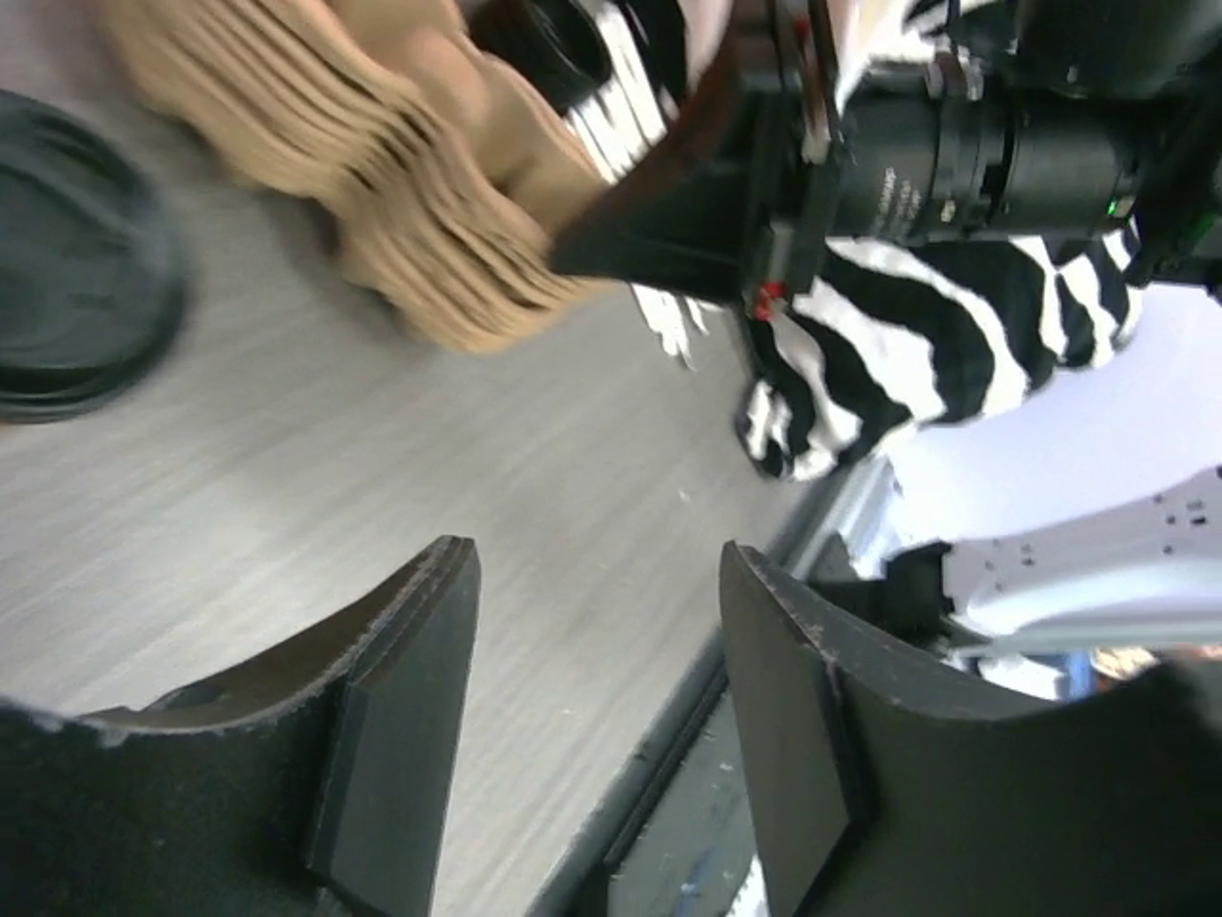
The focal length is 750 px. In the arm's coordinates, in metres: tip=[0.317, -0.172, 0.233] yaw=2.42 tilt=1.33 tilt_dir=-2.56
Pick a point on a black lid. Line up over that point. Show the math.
Black lid: at (90, 247)
Where the gripper would land: (182, 635)
Offset right in the picture ≈ -0.075 m
Offset up in the picture ≈ 0.087 m
Picture right, in the arm's axes = (cos(yaw), sin(yaw)) = (cos(2.42), sin(2.42)) = (-0.751, 0.661)
Picture up, in the arm's axes = (-sin(yaw), cos(yaw)) = (-0.661, -0.751)
Move = offset right · picture right + offset up · picture up = -0.075 · (-0.751, 0.661) + 0.087 · (-0.661, -0.751) = (-0.001, -0.115) m
Goal = tip + move = (0.317, -0.172) + (-0.001, -0.115) = (0.316, -0.287) m
Length of the move = √((-0.001)² + (-0.115)²) = 0.115 m
Already lined up (within 0.02 m)? 0.115 ≥ 0.02, so no
